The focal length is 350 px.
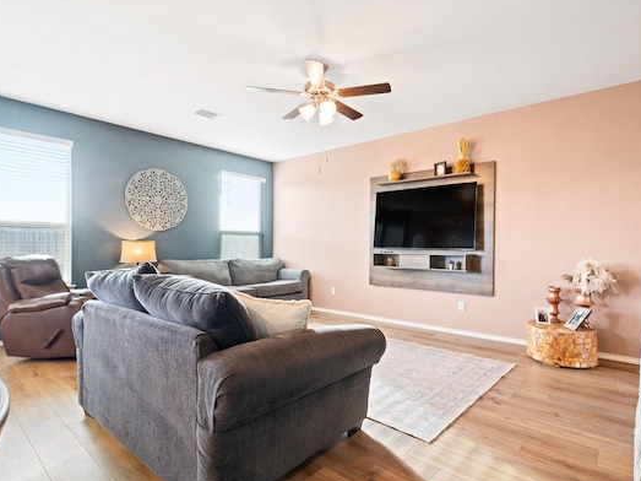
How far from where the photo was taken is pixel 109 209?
15.5 feet

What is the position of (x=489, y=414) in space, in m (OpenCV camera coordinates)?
(1.14, 1.17, 2.28)

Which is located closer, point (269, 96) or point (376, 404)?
point (376, 404)

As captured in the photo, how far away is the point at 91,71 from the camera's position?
11.0 feet

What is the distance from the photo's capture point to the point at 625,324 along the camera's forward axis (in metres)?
3.19

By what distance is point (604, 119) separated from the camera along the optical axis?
3.33m

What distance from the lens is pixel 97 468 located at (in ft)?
5.94

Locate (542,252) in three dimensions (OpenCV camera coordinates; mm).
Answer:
(2423, 127, 3688)

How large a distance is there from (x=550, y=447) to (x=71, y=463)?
2.55 metres

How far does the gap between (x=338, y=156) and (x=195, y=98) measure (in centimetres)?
240

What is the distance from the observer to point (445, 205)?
14.2 feet

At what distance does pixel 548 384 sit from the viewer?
9.00ft

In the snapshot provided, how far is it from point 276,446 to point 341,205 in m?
4.36

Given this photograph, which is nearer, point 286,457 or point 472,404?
point 286,457

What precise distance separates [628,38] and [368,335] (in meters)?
2.93

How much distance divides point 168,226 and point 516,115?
479cm

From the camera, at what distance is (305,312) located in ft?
5.88

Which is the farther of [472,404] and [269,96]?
[269,96]

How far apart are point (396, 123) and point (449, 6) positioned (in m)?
2.18

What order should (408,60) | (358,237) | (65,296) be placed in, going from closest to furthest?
(408,60) < (65,296) < (358,237)

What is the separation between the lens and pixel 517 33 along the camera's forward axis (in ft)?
8.26

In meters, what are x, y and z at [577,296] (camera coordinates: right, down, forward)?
(2.58, 0.56, 3.36)

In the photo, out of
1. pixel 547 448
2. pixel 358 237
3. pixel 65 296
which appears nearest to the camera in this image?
pixel 547 448
